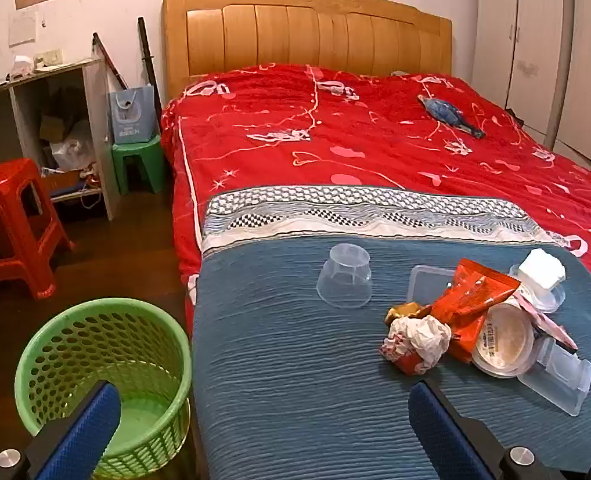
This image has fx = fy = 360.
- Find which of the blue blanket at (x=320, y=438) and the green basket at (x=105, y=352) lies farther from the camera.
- The green basket
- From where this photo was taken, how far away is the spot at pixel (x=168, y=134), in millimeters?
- 1362 millimeters
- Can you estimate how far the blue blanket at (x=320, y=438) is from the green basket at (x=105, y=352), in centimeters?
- 46.1 centimeters
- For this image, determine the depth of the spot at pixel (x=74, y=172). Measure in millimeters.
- 1419 millimeters
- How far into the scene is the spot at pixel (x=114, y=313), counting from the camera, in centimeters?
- 50.7 centimeters
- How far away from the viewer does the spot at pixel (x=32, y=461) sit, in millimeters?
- 53 millimeters
